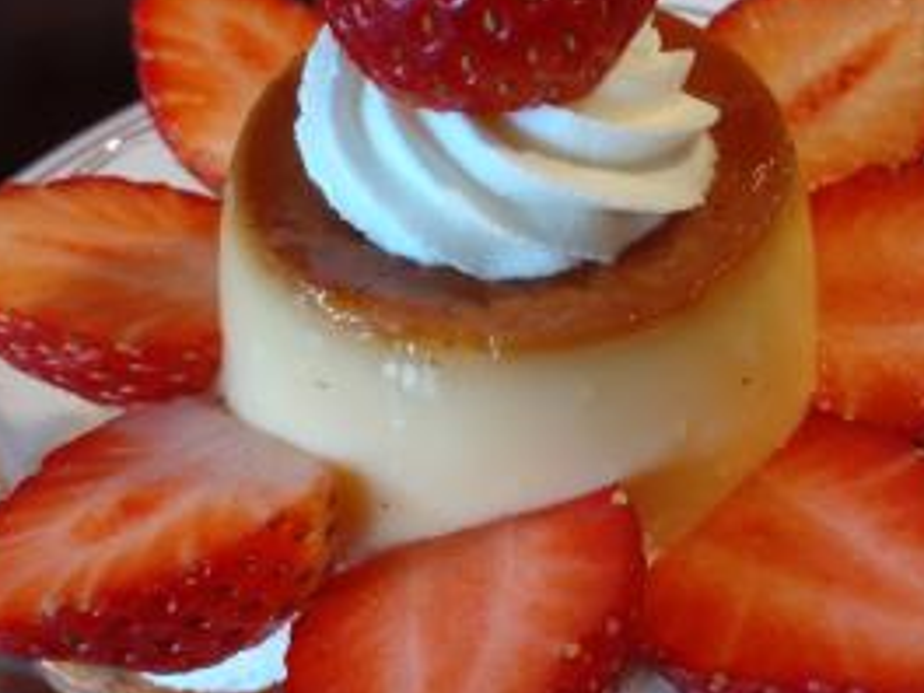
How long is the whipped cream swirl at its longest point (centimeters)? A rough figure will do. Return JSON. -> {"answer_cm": 5}
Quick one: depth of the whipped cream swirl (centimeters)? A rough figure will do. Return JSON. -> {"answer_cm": 31}
